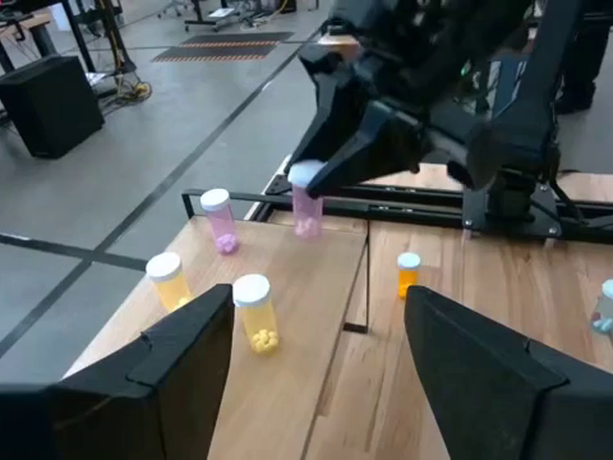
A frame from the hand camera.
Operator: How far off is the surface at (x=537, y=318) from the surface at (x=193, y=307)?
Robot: 48.9 cm
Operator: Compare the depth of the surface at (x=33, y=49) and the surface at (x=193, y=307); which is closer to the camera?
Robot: the surface at (x=193, y=307)
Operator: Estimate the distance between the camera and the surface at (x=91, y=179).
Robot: 257.6 cm
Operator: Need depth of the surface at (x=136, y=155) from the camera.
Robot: 276.8 cm
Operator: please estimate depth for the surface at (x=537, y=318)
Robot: 47.7 cm
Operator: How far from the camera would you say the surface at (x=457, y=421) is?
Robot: 8.3 cm
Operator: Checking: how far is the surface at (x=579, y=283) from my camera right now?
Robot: 51.2 cm
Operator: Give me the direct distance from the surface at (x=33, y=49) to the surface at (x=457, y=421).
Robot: 433.9 cm
